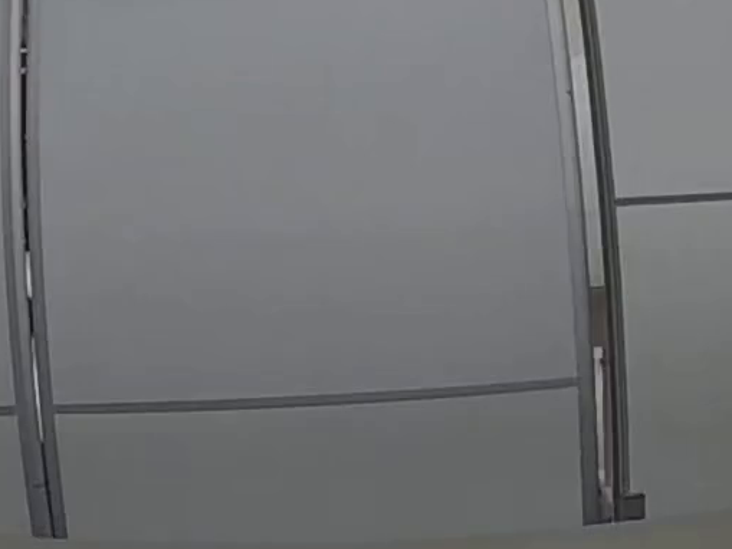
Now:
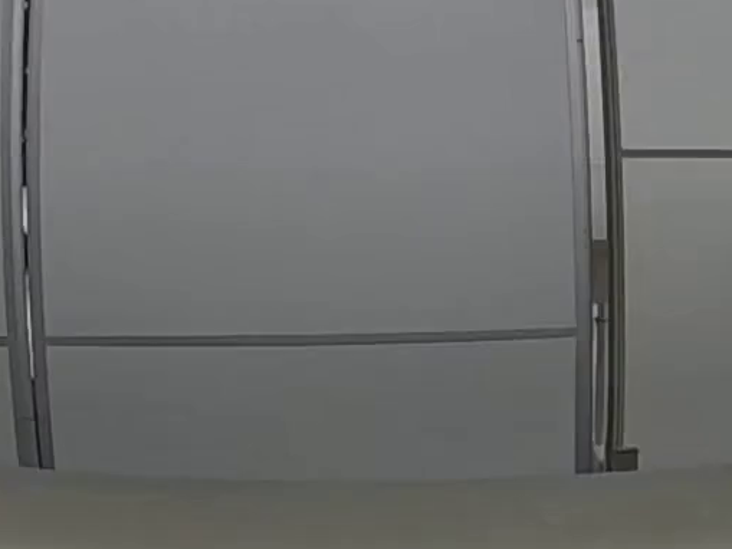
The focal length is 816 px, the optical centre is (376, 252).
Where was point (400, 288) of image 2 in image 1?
[402, 343]
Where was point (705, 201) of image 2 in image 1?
[702, 244]
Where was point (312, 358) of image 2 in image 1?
[318, 415]
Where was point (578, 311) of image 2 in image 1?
[579, 359]
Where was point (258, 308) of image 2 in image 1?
[262, 368]
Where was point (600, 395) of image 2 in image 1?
[604, 442]
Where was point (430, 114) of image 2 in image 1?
[425, 170]
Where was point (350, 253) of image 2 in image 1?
[351, 311]
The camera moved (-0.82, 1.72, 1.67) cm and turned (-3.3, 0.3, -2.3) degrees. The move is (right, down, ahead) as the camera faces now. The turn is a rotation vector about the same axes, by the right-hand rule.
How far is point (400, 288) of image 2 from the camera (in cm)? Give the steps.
Same point in image 1: (402, 343)
Lens distortion: small
With the camera's turn undone = (402, 343) rotated by (3.3, -0.3, 2.3) degrees = (395, 297)
Disparity in y = 297 - 288 = 9 px, too small to triangulate
Depth by eye ~ 137.5 cm
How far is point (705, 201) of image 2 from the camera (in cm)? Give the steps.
Same point in image 1: (702, 244)
Lens distortion: too large to triangulate
Depth by eye ~ 135.0 cm
